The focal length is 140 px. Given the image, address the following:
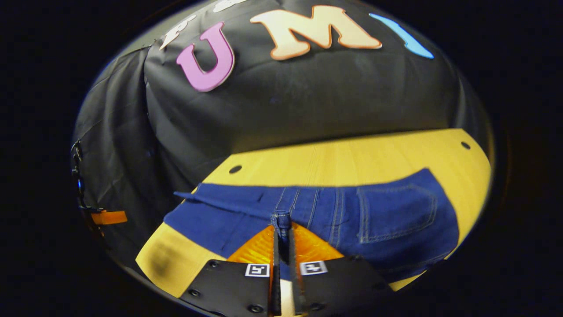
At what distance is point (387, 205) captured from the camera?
0.179m

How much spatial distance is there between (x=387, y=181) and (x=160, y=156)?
3.692 feet

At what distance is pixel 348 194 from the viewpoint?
23.8 cm

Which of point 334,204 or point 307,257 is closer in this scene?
point 307,257

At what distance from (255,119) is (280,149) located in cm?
17.5

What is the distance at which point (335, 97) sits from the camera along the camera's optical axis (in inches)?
15.65

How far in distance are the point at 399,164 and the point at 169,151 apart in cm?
122.2

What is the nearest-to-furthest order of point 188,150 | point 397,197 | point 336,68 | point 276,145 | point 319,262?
1. point 319,262
2. point 397,197
3. point 336,68
4. point 276,145
5. point 188,150

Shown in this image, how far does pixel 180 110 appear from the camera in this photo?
0.565 metres

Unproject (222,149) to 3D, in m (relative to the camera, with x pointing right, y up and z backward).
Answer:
(-0.309, 0.075, -0.690)

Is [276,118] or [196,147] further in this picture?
[196,147]

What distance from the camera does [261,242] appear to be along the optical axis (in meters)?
0.103

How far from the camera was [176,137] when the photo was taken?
708 millimetres

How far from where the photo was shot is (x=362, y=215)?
18.4 centimetres

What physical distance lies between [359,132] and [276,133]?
0.323m

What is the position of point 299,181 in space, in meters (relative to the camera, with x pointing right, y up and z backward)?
(0.046, -0.055, -0.358)

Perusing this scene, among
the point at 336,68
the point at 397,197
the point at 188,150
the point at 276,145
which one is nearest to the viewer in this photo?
the point at 397,197

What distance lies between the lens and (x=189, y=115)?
58.0 centimetres

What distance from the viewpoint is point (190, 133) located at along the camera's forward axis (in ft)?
2.176

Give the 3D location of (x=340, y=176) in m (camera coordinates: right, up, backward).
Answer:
(0.142, -0.039, -0.321)

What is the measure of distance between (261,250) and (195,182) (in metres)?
0.996

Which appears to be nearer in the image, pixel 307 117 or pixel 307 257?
pixel 307 257

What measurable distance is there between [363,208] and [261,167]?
14.52 inches
